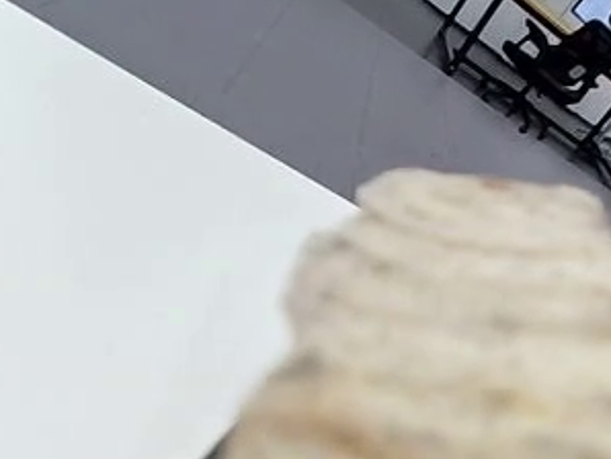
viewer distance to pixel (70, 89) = 44.4 cm
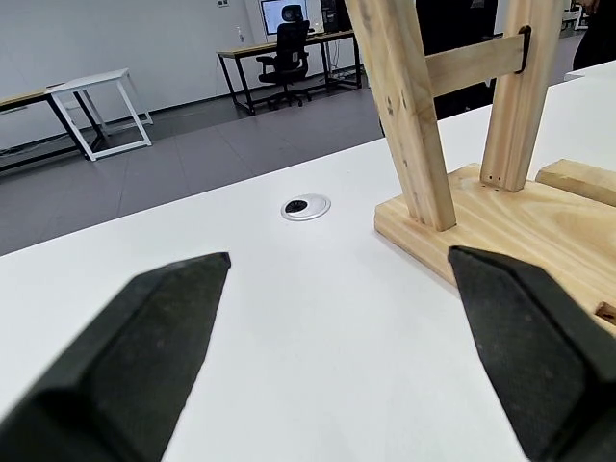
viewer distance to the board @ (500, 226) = 25.7 cm
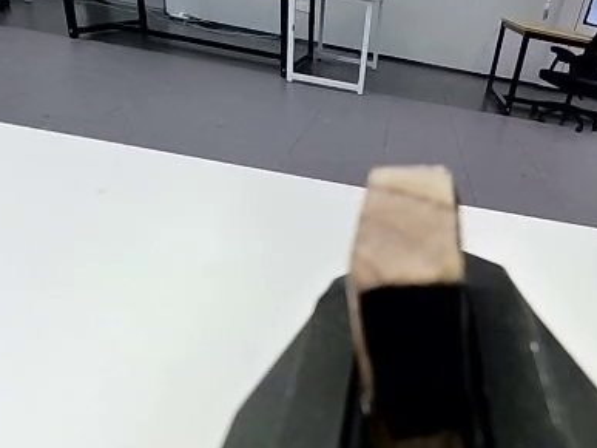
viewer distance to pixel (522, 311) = 6.6 cm
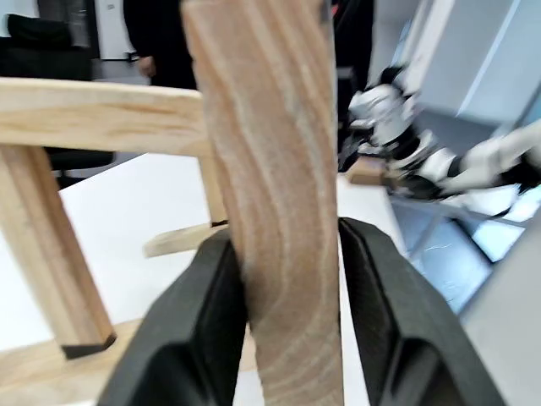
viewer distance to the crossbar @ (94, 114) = 9.0 cm
